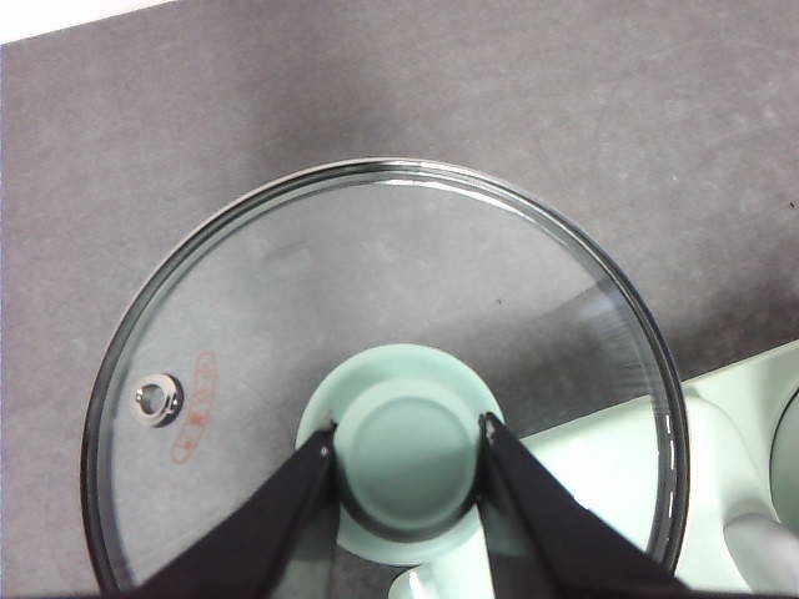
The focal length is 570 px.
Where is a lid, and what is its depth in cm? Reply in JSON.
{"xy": [497, 286], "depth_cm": 37.5}
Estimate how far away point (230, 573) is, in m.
0.071
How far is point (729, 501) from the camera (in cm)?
26.4
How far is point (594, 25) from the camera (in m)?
0.432
